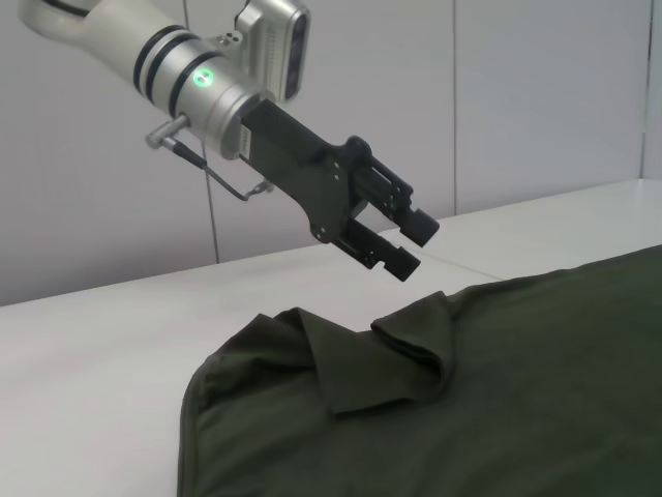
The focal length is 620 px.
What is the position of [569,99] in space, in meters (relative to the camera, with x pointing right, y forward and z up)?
(0.396, 1.081, 0.256)

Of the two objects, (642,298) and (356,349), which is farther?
(642,298)

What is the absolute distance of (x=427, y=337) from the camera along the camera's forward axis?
20.15 inches

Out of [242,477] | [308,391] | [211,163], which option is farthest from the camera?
[211,163]

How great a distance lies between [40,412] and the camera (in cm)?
45.3

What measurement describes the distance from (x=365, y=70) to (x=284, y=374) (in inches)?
22.65

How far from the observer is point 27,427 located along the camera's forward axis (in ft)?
1.424

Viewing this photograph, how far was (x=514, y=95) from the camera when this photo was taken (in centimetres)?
103.5

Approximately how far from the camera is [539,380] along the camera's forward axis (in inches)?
17.56

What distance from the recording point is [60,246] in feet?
2.580

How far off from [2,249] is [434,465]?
62.3cm

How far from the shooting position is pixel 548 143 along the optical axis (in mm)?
1089

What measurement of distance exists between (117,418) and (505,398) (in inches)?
10.48

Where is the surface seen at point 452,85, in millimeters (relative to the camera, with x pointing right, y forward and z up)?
(179, 981, 256)

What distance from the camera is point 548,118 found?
1074mm

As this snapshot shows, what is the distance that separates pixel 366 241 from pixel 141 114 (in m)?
0.476

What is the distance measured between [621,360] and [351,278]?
0.325 meters

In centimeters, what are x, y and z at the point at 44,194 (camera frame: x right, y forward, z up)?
(-35.5, 76.7, 6.7)

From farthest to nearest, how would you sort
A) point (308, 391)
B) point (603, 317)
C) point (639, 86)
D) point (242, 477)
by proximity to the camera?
1. point (639, 86)
2. point (603, 317)
3. point (308, 391)
4. point (242, 477)

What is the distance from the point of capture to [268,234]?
0.905m

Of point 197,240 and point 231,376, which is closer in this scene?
point 231,376

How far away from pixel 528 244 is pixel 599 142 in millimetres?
437

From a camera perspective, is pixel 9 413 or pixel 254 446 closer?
pixel 254 446
